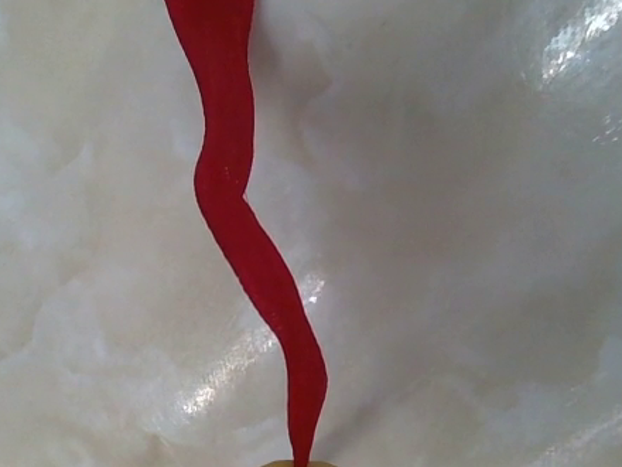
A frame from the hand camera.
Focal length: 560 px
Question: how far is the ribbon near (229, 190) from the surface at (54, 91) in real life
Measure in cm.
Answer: Approximately 4.6 cm.

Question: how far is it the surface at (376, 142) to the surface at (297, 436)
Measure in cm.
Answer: ~7.5 cm

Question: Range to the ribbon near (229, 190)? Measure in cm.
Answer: Maybe 12.3 cm.

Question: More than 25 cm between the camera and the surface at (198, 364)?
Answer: No

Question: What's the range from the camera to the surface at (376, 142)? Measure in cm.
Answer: Somewhere near 11.3 cm.

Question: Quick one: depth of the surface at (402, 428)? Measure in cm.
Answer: Roughly 12.9 cm.

